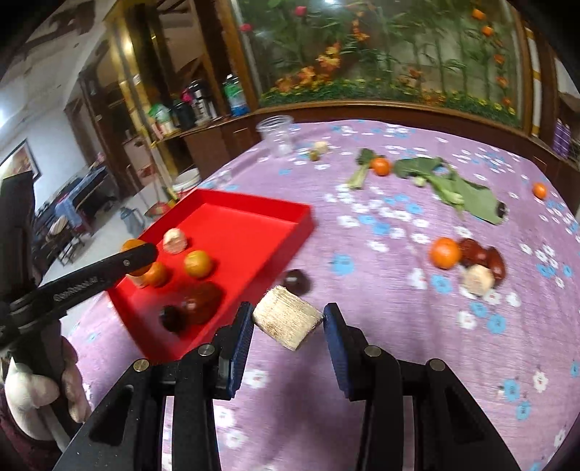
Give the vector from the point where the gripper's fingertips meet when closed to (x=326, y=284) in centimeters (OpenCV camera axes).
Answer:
(3.7, -0.3, 8.2)

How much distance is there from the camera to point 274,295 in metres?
0.11

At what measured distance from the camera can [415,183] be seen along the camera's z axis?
0.30 meters

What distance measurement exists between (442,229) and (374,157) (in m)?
0.22

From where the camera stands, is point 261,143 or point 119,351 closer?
point 119,351

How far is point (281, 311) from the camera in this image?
10.7 cm

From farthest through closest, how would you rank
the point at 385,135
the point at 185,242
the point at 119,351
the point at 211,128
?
the point at 211,128, the point at 385,135, the point at 185,242, the point at 119,351

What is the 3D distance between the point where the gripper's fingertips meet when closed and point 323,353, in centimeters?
6.4

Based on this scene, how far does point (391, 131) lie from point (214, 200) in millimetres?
487

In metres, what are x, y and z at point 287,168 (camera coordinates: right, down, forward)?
(0.001, -0.161, 0.419)

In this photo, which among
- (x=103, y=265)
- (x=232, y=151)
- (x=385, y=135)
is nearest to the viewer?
(x=103, y=265)

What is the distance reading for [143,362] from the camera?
63 mm

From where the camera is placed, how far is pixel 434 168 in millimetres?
303

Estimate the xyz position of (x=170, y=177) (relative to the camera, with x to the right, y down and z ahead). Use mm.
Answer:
(-1144, -715, 1901)

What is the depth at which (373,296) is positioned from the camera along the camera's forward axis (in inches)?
7.46

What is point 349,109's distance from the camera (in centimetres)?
103.4

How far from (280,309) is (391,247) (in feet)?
0.55

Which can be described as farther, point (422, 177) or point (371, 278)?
point (422, 177)

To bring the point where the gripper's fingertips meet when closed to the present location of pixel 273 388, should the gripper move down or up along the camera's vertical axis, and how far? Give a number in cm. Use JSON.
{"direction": "down", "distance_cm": 7.2}

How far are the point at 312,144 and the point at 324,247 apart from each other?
1.164ft

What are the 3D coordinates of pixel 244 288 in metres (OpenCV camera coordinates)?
(-0.036, 0.033, 0.188)

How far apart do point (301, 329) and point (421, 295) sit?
0.14 m

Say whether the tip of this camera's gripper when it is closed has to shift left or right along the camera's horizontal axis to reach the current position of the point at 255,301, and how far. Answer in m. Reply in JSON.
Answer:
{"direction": "left", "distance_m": 0.030}

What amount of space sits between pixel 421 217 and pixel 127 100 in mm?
2579

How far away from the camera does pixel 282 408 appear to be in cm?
13.7

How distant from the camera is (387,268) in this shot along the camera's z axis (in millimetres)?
207

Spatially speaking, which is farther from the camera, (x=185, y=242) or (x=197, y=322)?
(x=185, y=242)
